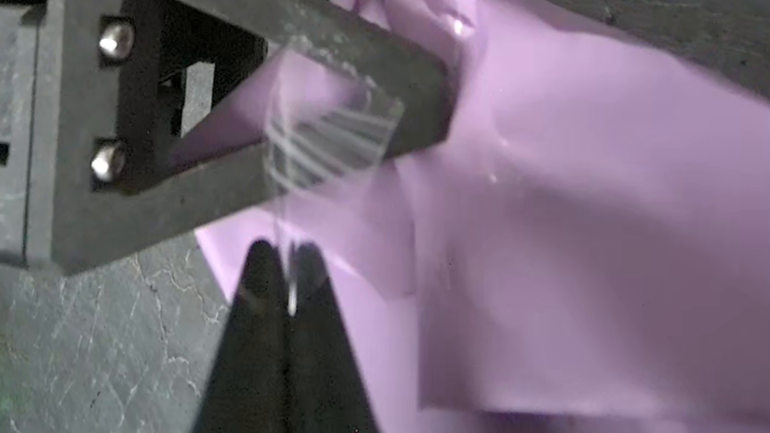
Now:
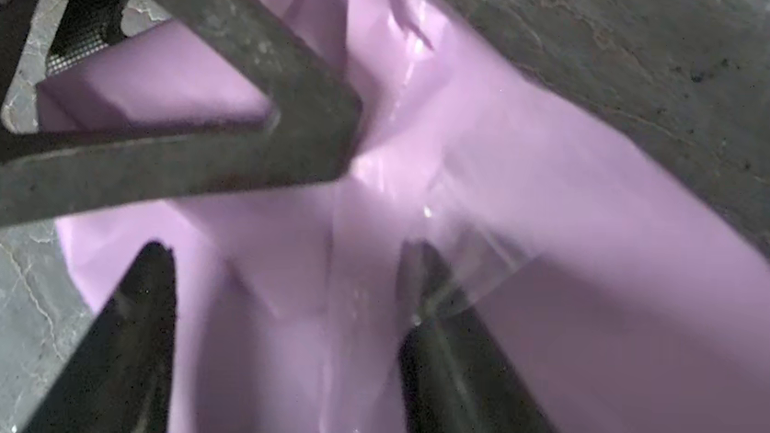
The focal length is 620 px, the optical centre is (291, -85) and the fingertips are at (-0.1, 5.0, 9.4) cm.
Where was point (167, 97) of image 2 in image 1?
[291, 107]
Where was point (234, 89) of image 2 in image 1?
[334, 86]
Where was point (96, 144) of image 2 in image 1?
[225, 156]
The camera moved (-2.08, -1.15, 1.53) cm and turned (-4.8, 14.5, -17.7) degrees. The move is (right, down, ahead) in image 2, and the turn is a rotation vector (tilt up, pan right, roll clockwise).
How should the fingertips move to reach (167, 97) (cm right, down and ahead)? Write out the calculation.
Same point in image 1: (291, 107)
Lens distortion: small
Without the rotation = (291, 107) rotated by (4.8, -14.5, 17.7) degrees = (82, 25)
Parallax in x = 82 − 167 = -85 px
Pixels from centre = 82 − 291 = -209 px
Depth = (focal length × move right − pixels from centre × move ahead) / parallax = (620 × (-2.08) − (-209) × 1.53) / (-85) = (-1289.6 − (-319.77)) / (-85) = -969.83 / (-85) = 11.4 cm
Right of the camera ≈ -2.3 cm
Down from the camera ≈ 3.1 cm
Offset = (right, down, depth) − fingertips = (-2.3, 3.1, 11.4) − (-0.1, 5.0, 9.4) = (-2.2, -1.9, 2.0) cm
If I closed now, would that point be between the fingertips? no
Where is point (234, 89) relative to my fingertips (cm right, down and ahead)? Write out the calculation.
Same point in image 1: (334, 86)
Lens distortion: small
Without the rotation = (334, 86) rotated by (4.8, -14.5, 17.7) degrees = (132, 16)
Parallax in x = 132 − 234 = -102 px
Pixels from centre = 132 − 291 = -159 px
Depth = (focal length × move right − pixels from centre × move ahead) / parallax = (620 × (-2.08) − (-159) × 1.53) / (-102) = (-1289.6 − (-243.27)) / (-102) = -1046.33 / (-102) = 10.3 cm
Right of the camera ≈ -0.9 cm
Down from the camera ≈ 2.7 cm
Offset = (right, down, depth) − fingertips = (-0.9, 2.7, 10.3) − (-0.1, 5.0, 9.4) = (-0.8, -2.3, 0.9) cm
If I closed now, would that point be between the fingertips? no
